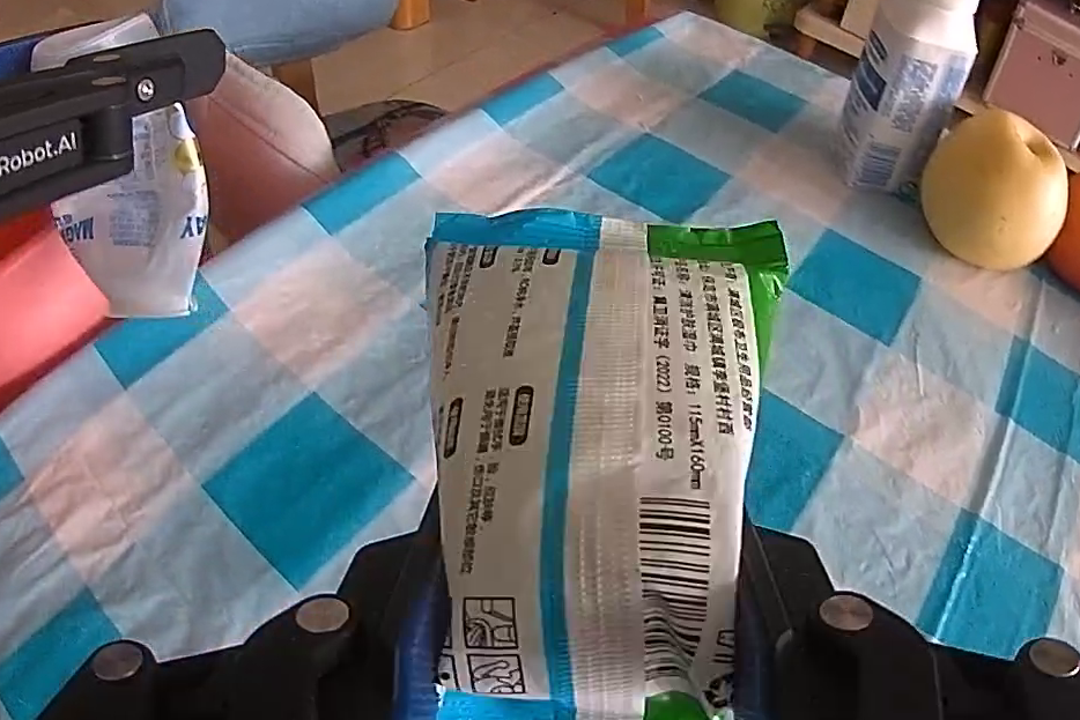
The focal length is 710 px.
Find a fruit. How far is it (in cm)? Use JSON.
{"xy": [997, 184], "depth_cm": 29.5}
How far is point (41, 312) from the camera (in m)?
0.23
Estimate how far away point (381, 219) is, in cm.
31.4
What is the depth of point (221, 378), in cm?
24.7
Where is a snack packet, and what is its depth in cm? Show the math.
Pixel: (598, 356)
Edge pixels: (440, 476), (742, 493)
Size in pixels = √((742 − 440)² + (493 − 476)²) = 302 px
Physical size ≈ 4.2 cm
Distance = focal length × physical size ÷ size in pixels = 710 × 4.2 ÷ 302 = 9.9 cm
